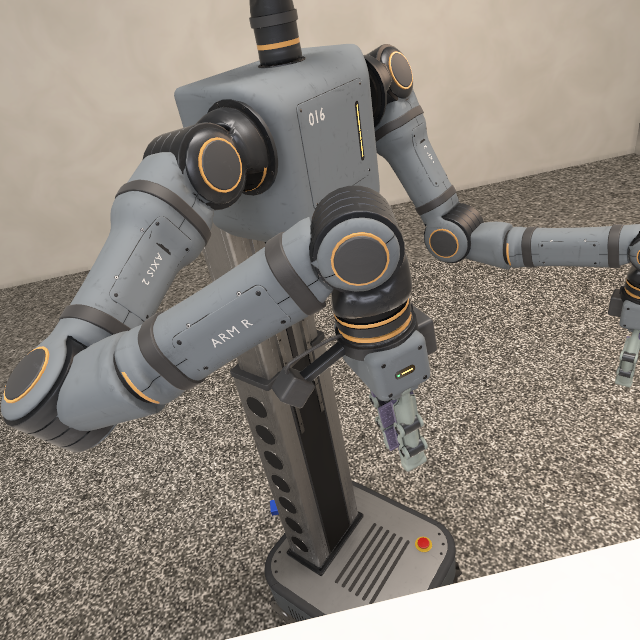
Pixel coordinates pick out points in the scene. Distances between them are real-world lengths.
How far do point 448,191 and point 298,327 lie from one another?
409 mm

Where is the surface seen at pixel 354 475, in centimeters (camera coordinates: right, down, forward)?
(13.4, 60.2, 198.6)

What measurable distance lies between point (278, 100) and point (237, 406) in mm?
1942

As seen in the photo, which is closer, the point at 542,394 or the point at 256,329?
the point at 256,329

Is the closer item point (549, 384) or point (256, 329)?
point (256, 329)

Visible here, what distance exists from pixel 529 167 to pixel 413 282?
183.2 cm

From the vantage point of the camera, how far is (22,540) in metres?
1.988

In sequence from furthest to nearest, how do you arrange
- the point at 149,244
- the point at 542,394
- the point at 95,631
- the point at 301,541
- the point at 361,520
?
the point at 542,394 → the point at 95,631 → the point at 361,520 → the point at 301,541 → the point at 149,244

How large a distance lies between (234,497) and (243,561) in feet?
0.912

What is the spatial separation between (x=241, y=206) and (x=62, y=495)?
6.335ft

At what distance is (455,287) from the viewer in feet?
9.749

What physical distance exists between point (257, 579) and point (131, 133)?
3047 millimetres

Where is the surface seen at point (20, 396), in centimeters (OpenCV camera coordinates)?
(-26.3, 6.7, 45.1)

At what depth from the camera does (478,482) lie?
1870 mm

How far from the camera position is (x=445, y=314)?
108.94 inches

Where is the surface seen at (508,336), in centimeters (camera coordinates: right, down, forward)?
(92.9, 8.1, 252.8)

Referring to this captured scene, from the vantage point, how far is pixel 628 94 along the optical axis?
393.6 cm

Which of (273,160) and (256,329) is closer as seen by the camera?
(256,329)

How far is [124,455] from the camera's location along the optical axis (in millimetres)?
2280

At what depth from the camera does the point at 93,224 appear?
385.1 centimetres

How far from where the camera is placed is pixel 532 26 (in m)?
3.576

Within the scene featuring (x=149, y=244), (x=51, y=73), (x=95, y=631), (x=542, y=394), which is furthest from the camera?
(x=51, y=73)

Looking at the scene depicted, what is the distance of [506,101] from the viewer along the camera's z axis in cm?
382.5
